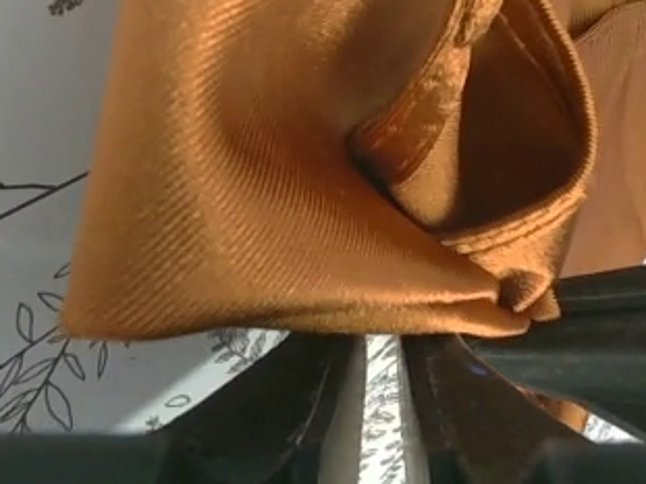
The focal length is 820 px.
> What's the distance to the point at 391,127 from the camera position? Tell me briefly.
About 0.112 metres from the camera.
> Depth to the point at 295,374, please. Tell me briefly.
Estimated at 0.098 metres.
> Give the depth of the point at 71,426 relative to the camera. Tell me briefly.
About 0.128 metres from the camera.
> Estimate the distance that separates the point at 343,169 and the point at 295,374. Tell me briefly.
0.029 metres
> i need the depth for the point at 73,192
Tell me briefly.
It's 0.108 metres away.
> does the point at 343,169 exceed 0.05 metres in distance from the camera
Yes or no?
Yes.
